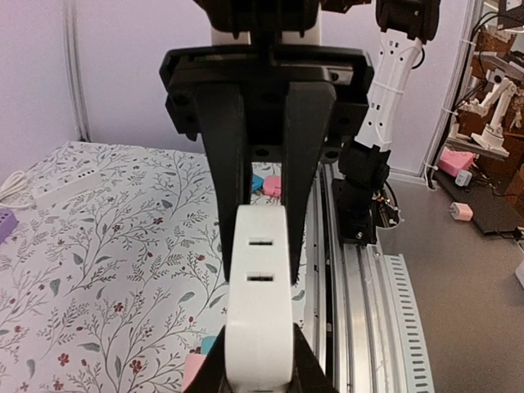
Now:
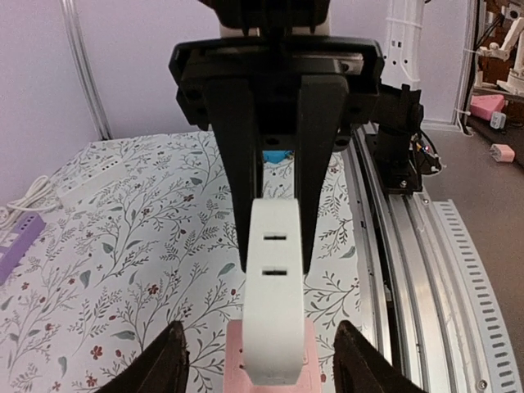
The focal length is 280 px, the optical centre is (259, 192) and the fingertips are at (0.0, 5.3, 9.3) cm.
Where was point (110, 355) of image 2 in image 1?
[76, 363]
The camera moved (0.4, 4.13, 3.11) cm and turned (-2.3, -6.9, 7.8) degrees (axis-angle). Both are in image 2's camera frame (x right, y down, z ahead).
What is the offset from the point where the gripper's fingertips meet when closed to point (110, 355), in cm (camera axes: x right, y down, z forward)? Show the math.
Same point in image 1: (76, 363)
Lens distortion: too large to triangulate
Estimated depth ≈ 23.6 cm
Right of the camera ≈ -16.1 cm
Down from the camera ≈ 17.5 cm
Offset = (right, down, depth) − fingertips = (-16.1, 17.5, 23.6) − (0.0, 5.3, 9.3) = (-16.1, 12.2, 14.3) cm
If I closed now, would that point be between the fingertips? no
